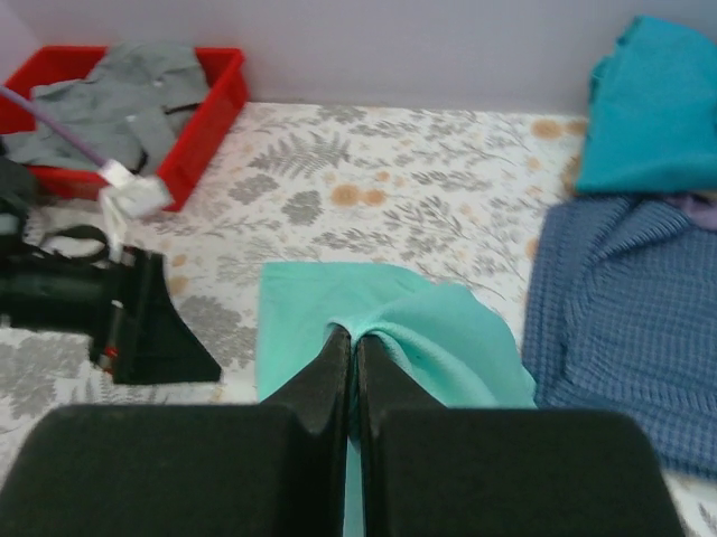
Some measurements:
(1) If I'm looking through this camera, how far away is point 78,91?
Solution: ~0.724 metres.
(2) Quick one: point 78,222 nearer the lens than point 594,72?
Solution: No.
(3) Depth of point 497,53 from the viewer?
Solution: ~0.583 metres.
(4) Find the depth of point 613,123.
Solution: ~0.487 metres.
